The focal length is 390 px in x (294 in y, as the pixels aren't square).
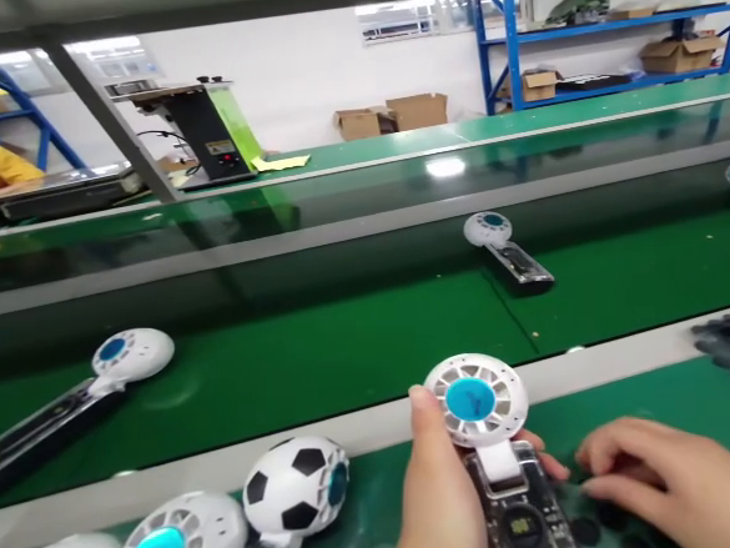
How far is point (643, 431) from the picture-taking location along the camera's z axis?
23.5 cm

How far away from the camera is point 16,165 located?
1.379 meters

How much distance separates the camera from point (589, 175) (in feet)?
2.048

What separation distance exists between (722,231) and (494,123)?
2.685 m

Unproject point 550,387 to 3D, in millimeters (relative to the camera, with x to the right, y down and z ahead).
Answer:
(159, 124, 344)

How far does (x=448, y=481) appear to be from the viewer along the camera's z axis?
0.226 meters

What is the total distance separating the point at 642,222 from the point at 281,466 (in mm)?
553

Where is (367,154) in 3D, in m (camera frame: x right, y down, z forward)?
(0.007, -0.503, 1.186)

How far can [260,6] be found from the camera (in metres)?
0.772

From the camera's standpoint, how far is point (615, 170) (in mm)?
615

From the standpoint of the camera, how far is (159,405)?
0.466 metres

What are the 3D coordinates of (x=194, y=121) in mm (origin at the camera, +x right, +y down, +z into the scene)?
(-422, -511, 978)

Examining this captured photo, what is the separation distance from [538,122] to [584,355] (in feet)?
8.959

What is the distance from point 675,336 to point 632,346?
0.041 m

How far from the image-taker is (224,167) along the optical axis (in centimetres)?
106.1

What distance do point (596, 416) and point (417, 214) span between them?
0.449 metres

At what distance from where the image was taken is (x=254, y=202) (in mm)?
1145
